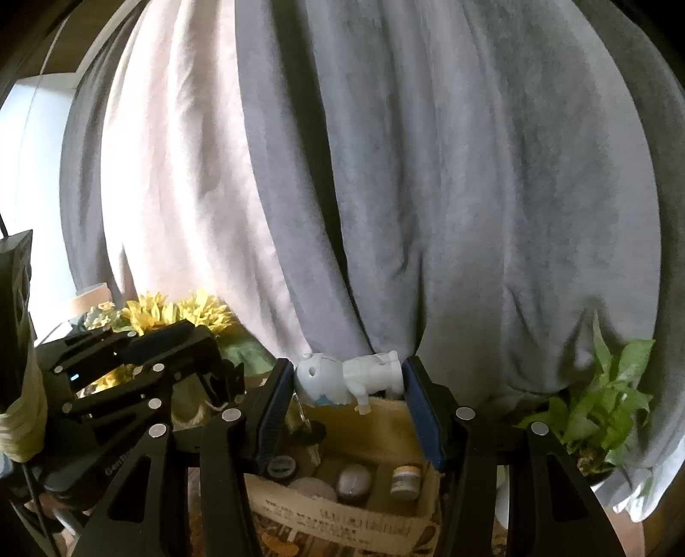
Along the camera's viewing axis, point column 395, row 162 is 10.3 inches out.
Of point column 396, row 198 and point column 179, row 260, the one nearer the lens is point column 396, row 198.
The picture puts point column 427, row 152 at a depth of 10.2 inches.
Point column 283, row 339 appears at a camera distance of 16.9 inches.
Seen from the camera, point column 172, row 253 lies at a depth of 15.9 inches.
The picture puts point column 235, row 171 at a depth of 14.5 inches.
